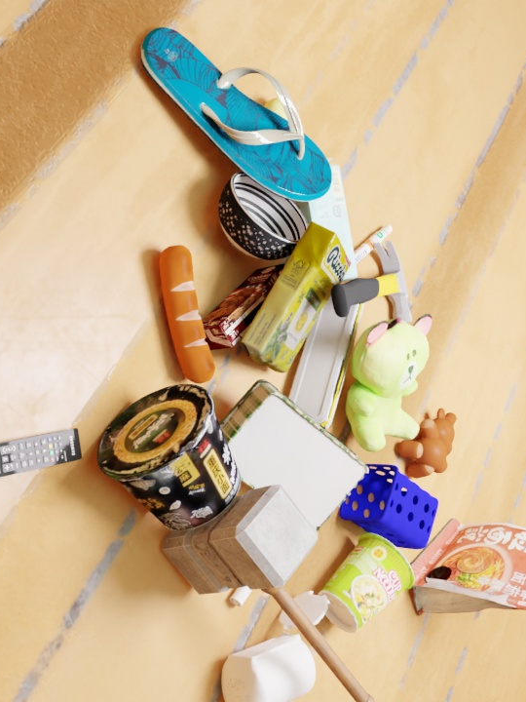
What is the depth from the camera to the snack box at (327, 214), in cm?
122.7
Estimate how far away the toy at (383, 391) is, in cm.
123.8
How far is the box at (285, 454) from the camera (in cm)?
111.9
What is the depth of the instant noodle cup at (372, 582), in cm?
120.7
